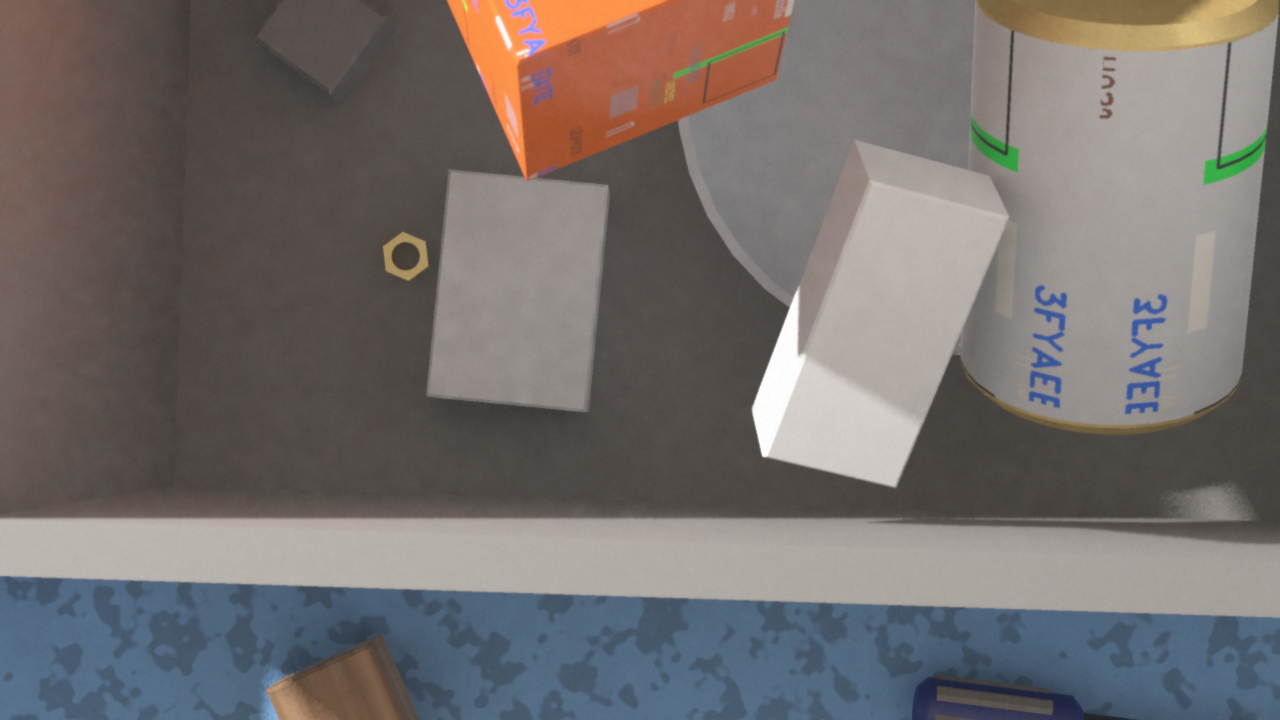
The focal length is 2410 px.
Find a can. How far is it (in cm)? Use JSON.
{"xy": [1118, 205], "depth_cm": 58.5}
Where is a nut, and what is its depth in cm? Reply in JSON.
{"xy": [391, 250], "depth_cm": 72.2}
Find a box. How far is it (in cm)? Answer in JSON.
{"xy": [877, 313], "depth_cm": 59.3}
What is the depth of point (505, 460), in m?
0.728
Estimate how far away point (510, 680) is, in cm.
73.0
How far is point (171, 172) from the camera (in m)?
0.709
